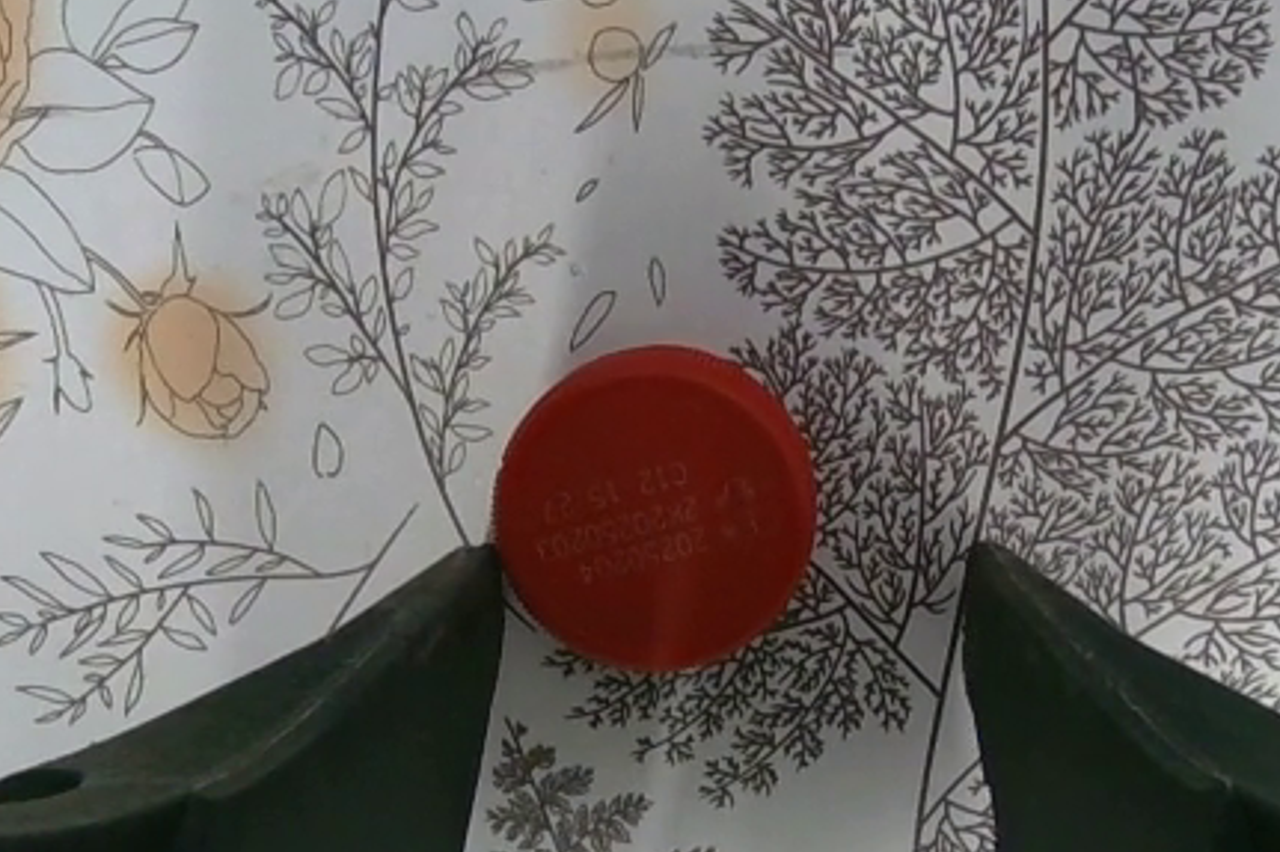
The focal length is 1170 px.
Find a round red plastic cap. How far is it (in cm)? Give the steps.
Position in the image: (657, 491)
Edge pixels: (654, 348), (654, 669)
Span in the image = 669 - 348 = 321 px
True span ≈ 3.9 cm
Distance from the camera = focal length × true span / span in the image = 1170 × 3.9 / 321 = 14.2 cm
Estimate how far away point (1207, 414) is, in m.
0.150
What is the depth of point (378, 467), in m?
0.152
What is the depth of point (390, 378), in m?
0.151
